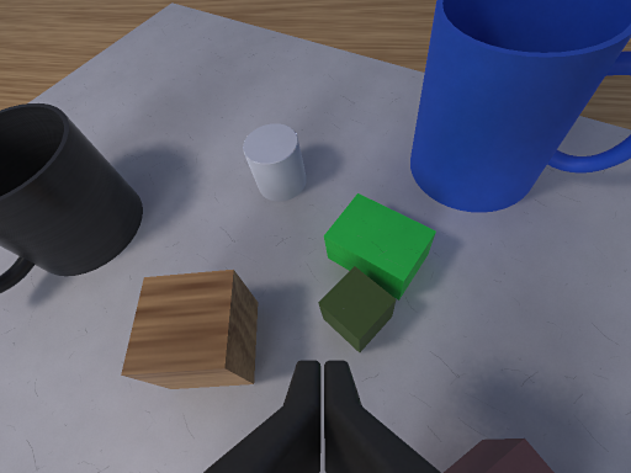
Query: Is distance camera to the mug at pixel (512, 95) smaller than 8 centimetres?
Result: no
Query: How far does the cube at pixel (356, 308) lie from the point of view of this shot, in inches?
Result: about 7.0 inches
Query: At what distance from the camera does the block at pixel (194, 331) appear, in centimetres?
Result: about 16.2 centimetres
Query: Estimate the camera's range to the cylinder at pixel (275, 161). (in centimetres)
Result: about 22.1 centimetres
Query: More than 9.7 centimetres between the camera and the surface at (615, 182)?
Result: yes
